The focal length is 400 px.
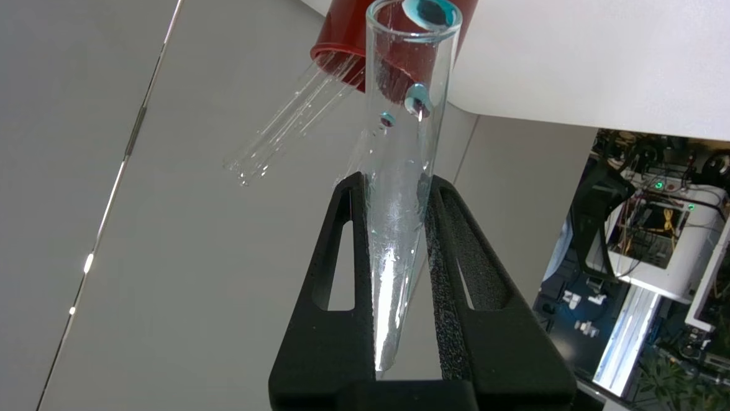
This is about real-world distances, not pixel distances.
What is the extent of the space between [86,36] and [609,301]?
3538 millimetres

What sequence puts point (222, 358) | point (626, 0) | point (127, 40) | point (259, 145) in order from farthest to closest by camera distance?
1. point (222, 358)
2. point (259, 145)
3. point (127, 40)
4. point (626, 0)

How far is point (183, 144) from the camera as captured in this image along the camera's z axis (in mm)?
375

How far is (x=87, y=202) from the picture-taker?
13.42 inches

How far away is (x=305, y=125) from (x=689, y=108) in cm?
35.0

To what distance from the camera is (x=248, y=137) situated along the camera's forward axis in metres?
0.41

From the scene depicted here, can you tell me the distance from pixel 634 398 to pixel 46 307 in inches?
141.37

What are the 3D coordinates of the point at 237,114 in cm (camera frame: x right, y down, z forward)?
(-12.7, -9.1, 39.7)

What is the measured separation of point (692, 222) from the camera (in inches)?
89.56

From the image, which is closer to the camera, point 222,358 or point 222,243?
point 222,243

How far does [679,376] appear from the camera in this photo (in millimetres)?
2653

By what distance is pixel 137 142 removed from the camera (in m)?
0.35

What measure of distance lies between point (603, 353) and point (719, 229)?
52.72 inches

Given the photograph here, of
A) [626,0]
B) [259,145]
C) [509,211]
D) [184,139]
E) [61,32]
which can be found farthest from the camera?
[509,211]

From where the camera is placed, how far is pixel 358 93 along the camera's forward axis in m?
0.47

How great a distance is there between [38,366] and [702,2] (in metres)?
0.55

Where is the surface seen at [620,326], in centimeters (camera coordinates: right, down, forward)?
(189.9, 89.3, 297.2)

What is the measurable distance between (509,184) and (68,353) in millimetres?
646

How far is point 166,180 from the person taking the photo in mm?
374

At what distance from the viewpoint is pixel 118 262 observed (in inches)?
14.49

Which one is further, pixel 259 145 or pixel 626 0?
pixel 259 145

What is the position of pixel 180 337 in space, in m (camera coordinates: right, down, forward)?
(-0.195, 0.140, 0.421)

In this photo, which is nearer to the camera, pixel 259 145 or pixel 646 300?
pixel 259 145
